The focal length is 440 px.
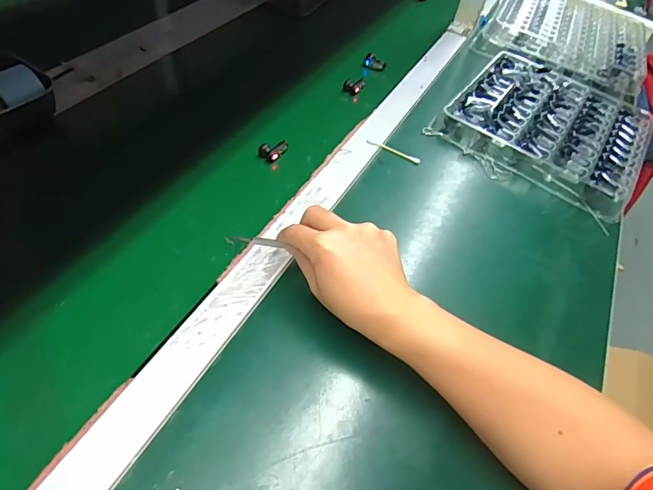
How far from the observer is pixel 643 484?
0.264 metres

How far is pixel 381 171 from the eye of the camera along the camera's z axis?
1.728ft

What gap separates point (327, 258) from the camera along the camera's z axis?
0.345 meters

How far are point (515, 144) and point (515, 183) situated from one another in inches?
1.92

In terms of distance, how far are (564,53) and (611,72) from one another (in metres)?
0.075

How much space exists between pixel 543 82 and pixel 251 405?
60.7 cm

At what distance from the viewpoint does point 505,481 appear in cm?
32.0

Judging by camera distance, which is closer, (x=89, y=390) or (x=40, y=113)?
(x=89, y=390)

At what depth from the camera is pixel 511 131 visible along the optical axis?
1.878ft

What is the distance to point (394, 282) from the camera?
34.7 cm

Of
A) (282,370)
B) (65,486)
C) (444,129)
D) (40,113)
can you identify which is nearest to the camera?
(65,486)

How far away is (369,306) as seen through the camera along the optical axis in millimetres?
338

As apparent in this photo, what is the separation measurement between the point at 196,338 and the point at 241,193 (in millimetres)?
177

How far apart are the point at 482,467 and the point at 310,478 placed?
0.126 m

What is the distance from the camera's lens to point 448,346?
1.070ft

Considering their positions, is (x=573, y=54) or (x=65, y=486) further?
(x=573, y=54)

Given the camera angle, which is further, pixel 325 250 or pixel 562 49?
pixel 562 49

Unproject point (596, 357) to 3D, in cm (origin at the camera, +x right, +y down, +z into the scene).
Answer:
(24.2, 10.1, 40.0)

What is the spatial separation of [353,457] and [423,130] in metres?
0.420

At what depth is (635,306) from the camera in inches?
53.92

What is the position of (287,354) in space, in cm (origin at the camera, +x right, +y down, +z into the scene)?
(-3.2, 9.1, 36.7)

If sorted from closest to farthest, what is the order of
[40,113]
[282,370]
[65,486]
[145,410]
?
1. [65,486]
2. [145,410]
3. [282,370]
4. [40,113]

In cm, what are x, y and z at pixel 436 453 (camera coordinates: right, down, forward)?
(8.2, 15.4, 32.7)
